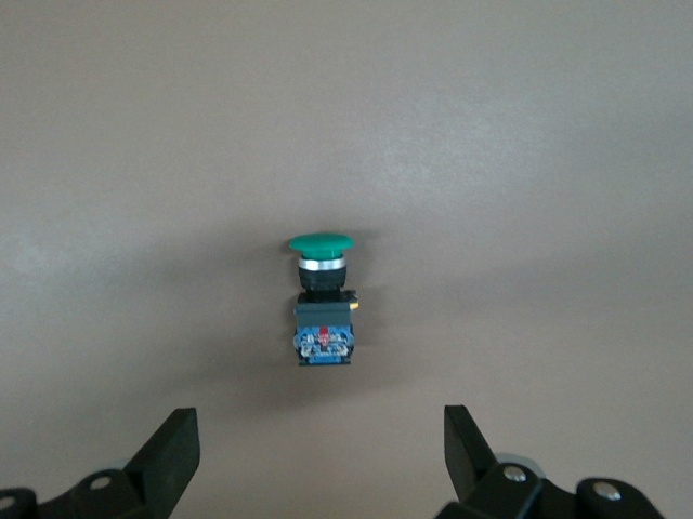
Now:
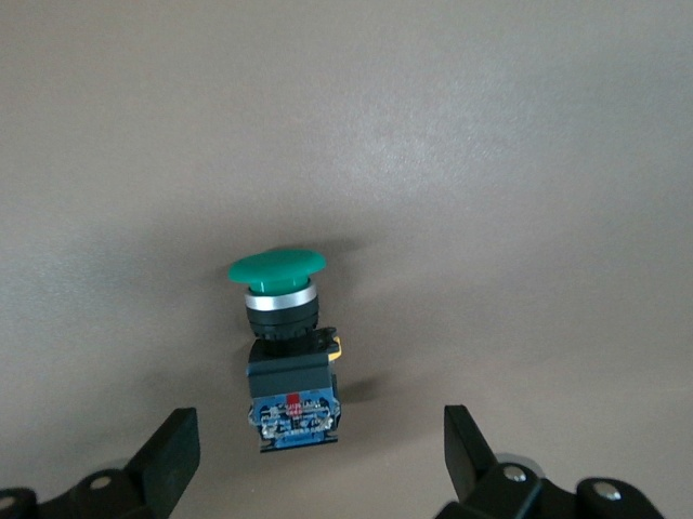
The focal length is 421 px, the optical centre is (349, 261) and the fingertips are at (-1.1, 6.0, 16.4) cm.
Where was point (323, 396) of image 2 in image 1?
[343, 331]
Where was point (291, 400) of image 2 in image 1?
[322, 331]
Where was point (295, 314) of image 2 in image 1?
[330, 274]
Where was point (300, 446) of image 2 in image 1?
[325, 364]
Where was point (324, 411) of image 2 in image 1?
[343, 342]
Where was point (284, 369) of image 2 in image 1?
[319, 310]
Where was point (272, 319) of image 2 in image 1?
[315, 276]
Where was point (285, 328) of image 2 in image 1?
[323, 283]
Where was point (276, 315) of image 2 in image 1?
[318, 273]
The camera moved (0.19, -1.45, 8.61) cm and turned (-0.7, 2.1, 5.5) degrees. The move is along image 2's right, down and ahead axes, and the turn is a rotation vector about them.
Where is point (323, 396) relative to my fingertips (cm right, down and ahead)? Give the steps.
In image 1: (343, 331)
Lens distortion: small
Without the rotation = (343, 331) rotated by (0.7, -2.1, -5.5) degrees = (334, 327)
Parallax in y = 327 - 396 = -69 px
Pixels from centre = 327 - 261 = 66 px
Depth = (focal length * move down - pixels from centre * move ahead) / parallax = (421 * (-1.45) - 66 * 8.61) / (-69) = (-610.45 - 568.26) / (-69) = -1178.71 / (-69) = 17.1 cm
Right of the camera = (x - centre x) * depth / focal length = (323 - 349) * 17.1 / 421 = -1.1 cm
Down from the camera = (y - centre y) * depth / focal length = (396 - 261) * 17.1 / 421 = 5.5 cm
Offset = (right, down, depth) - fingertips = (-1.1, 5.5, 17.1) - (-1.1, 6.0, 16.4) = (0.0, -0.5, 0.7) cm
Would closing now pinch that exact spot? maybe
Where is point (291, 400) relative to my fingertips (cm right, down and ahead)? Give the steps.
In image 1: (322, 331)
Lens distortion: small
Without the rotation = (322, 331) rotated by (0.7, -2.1, -5.5) degrees = (313, 329)
Parallax in y = 329 - 400 = -71 px
Pixels from centre = 329 - 261 = 68 px
Depth = (focal length * move down - pixels from centre * move ahead) / parallax = (421 * (-1.45) - 68 * 8.61) / (-71) = (-610.45 - 585.48) / (-71) = -1195.93 / (-71) = 16.8 cm
Right of the camera = (x - centre x) * depth / focal length = (291 - 349) * 16.8 / 421 = -2.3 cm
Down from the camera = (y - centre y) * depth / focal length = (400 - 261) * 16.8 / 421 = 5.5 cm
Offset = (right, down, depth) - fingertips = (-2.3, 5.5, 16.8) - (-1.1, 6.0, 16.4) = (-1.2, -0.5, 0.4) cm
Would closing now pinch that exact spot? maybe
